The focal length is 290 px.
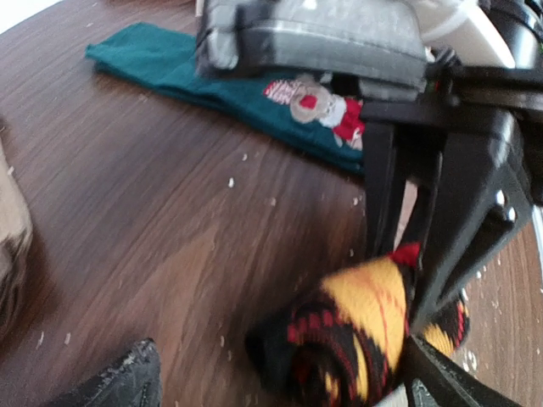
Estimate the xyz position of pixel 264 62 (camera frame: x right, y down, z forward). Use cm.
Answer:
(-0.3, -2.6, 4.4)

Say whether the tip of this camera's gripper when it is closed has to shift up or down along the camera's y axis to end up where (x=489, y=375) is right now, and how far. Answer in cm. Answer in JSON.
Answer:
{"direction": "down", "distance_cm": 5.0}

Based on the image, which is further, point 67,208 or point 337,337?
point 67,208

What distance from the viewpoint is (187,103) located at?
0.612 feet

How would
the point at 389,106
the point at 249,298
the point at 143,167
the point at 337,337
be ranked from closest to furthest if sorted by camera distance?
the point at 337,337, the point at 389,106, the point at 249,298, the point at 143,167

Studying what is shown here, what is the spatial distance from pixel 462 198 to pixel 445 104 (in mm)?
35

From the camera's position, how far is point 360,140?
0.186 m

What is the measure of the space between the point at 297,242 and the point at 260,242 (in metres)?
0.020

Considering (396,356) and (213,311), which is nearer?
(396,356)

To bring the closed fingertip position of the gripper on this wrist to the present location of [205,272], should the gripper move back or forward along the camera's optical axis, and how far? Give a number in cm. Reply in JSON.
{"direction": "forward", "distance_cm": 3.6}

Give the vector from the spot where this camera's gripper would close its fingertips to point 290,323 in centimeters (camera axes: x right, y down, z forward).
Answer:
(0.3, -1.8, -1.0)

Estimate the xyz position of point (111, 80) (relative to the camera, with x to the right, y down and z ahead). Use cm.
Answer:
(-13.6, -10.6, 18.7)

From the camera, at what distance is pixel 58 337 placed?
0.095m

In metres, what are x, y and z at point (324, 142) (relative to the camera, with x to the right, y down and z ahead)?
(0.029, -0.044, 0.178)

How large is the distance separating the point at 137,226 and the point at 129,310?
4.3cm

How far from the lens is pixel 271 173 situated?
168mm

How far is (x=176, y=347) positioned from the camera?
0.109 m

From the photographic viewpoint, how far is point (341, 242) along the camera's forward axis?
15.3 cm

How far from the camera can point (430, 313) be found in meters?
0.093

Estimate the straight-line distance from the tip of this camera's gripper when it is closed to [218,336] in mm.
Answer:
35

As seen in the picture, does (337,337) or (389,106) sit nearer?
(337,337)

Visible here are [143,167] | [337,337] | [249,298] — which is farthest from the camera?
[143,167]

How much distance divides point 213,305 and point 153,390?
47 millimetres

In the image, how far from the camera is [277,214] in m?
0.154

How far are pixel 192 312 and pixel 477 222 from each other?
0.118m

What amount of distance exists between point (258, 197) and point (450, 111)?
10.7 cm

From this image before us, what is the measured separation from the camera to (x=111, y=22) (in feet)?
0.795
